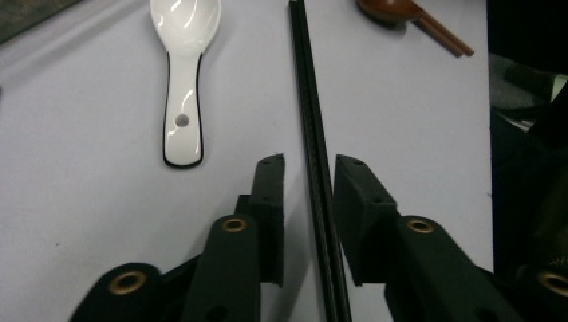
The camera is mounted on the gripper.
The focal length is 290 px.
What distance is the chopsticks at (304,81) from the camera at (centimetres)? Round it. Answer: 18 centimetres from the camera.
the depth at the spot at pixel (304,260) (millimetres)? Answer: Depth: 118 millimetres.
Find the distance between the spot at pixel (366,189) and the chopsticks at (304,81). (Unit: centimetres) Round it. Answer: Around 11 centimetres, point to point.
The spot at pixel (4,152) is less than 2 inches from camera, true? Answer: No.
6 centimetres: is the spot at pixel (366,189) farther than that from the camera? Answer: Yes.
